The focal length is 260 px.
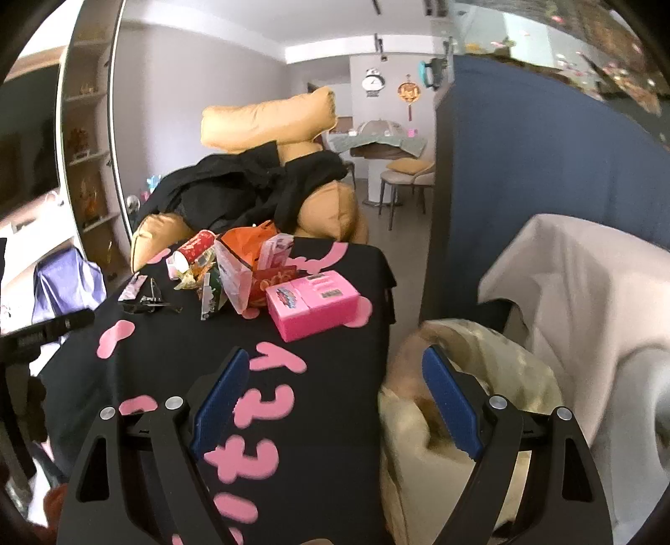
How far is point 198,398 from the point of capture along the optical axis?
72 mm

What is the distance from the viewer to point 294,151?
0.986 metres

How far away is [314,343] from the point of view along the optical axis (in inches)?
12.66

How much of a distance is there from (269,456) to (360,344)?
7.00 inches

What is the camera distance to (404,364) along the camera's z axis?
0.807 feet

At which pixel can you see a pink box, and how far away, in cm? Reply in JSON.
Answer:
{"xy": [312, 303], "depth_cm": 31.8}

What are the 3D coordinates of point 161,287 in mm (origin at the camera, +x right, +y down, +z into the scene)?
(-340, 10, 426)

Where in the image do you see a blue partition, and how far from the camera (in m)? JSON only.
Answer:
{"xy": [523, 176], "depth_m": 0.338}

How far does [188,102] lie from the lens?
187.0 centimetres

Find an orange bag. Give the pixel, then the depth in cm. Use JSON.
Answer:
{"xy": [247, 243], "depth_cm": 30.9}

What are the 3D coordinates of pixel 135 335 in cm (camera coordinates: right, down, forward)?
(-31.2, 8.2, 30.9)

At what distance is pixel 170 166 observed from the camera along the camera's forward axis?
193.7cm

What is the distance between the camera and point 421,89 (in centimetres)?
318.9

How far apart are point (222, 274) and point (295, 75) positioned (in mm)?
5156

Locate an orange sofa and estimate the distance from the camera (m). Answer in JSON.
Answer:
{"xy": [268, 122], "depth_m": 0.944}

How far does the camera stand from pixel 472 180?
0.376m

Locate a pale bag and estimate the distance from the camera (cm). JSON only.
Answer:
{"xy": [502, 377], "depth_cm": 23.9}

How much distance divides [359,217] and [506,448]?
2.173 feet

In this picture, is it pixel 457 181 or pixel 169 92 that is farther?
pixel 169 92

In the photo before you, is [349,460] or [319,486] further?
[349,460]

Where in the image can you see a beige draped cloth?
[577,293]

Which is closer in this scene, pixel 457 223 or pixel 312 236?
pixel 457 223

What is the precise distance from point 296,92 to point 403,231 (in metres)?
3.818
